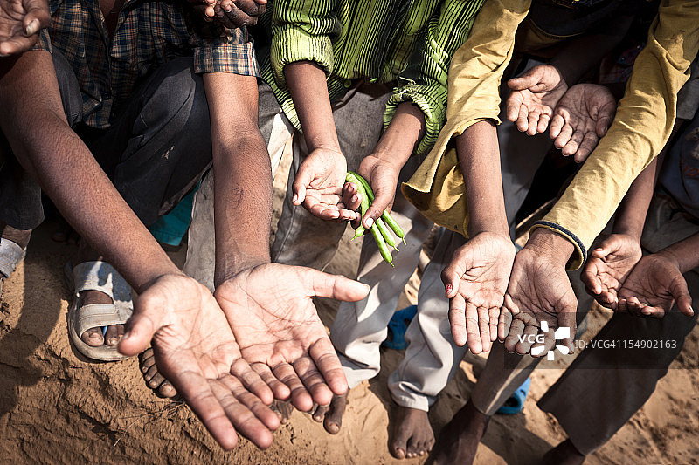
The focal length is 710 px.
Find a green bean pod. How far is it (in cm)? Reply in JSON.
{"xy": [382, 245], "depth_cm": 81.2}
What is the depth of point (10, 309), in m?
0.932
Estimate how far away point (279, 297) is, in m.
0.703
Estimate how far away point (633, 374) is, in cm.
99.1
